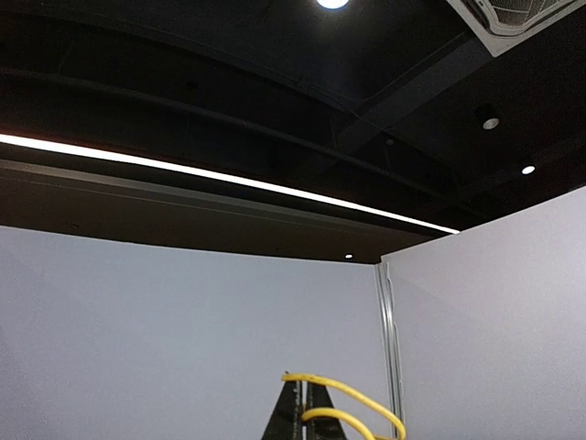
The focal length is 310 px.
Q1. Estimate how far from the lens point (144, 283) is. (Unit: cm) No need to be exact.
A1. Maybe 62 cm.

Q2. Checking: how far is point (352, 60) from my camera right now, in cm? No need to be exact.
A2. Estimated at 200 cm.

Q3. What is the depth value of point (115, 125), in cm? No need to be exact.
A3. Somewhere near 224 cm.

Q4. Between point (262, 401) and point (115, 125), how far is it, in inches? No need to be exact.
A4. Approximately 100 in.

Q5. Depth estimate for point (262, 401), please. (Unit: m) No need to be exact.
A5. It's roughly 0.68 m from the lens.

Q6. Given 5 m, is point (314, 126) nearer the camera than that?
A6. yes

